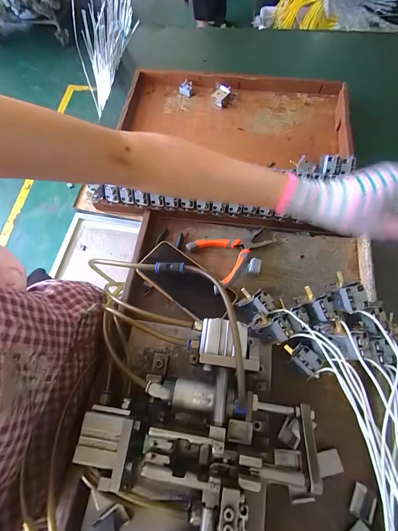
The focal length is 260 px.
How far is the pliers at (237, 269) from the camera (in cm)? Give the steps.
Edge pixels: (185, 251), (277, 241)
True size across the view ≈ 16.1 cm
Size in pixels = √((277 - 185)² + (251 - 241)²) = 93 px
Distance from the camera = focal length × true size / size in pixels = 260 × 16.1 / 93 = 45.0 cm
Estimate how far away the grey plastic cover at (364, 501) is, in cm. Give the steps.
Edge pixels: (366, 486), (357, 519)
True size across the view ≈ 4.1 cm
Size in pixels = √((366 - 357)² + (519 - 486)²) = 34 px
Distance from the camera = focal length × true size / size in pixels = 260 × 4.1 / 34 = 31.4 cm
